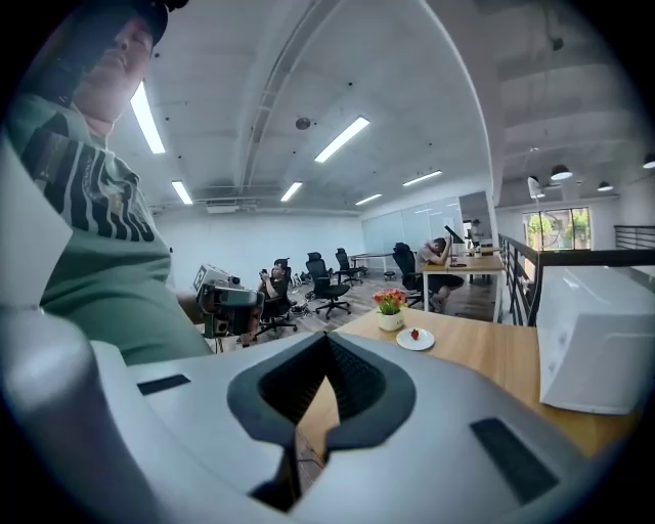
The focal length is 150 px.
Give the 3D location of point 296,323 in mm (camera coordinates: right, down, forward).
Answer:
(-527, 1120, 2474)

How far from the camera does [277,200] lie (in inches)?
192.40

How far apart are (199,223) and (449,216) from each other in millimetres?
8085

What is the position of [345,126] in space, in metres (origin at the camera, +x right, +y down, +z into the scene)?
(0.381, -2.769, 2.642)

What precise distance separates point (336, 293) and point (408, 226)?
177.92 inches

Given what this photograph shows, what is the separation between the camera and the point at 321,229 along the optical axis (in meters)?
6.17

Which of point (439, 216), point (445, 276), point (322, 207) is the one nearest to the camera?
point (445, 276)

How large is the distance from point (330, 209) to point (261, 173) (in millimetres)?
2962

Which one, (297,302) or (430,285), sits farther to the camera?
(297,302)

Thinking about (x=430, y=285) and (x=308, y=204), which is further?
(x=308, y=204)

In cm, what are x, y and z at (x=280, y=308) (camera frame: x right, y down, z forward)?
(-65.3, 71.2, 206.5)

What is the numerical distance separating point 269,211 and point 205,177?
7.297 feet

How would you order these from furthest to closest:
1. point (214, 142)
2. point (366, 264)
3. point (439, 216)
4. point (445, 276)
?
1. point (366, 264)
2. point (439, 216)
3. point (214, 142)
4. point (445, 276)

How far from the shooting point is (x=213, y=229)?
13.743 feet

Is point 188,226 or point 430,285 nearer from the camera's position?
point 430,285

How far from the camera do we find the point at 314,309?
9.903ft

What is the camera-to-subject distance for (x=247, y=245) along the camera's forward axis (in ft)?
15.44

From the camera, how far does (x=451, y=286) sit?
184.6 centimetres

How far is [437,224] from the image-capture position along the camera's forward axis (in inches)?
180.44

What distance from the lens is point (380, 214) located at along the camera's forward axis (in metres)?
6.49

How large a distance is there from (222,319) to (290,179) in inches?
203.46

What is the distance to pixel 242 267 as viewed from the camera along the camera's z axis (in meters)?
4.57

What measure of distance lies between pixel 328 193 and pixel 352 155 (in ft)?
7.86
